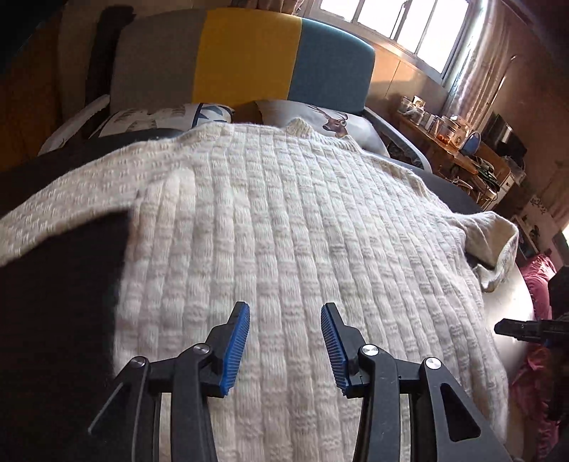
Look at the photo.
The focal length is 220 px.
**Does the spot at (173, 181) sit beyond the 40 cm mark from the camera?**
Nope.

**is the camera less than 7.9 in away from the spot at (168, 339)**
Yep.

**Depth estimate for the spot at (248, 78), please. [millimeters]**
Around 637 mm.

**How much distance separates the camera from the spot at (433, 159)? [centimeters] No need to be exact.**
Around 90 cm.

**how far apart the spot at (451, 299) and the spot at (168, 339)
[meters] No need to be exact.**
Around 0.28 m.

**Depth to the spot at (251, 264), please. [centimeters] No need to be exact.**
Around 16 cm.

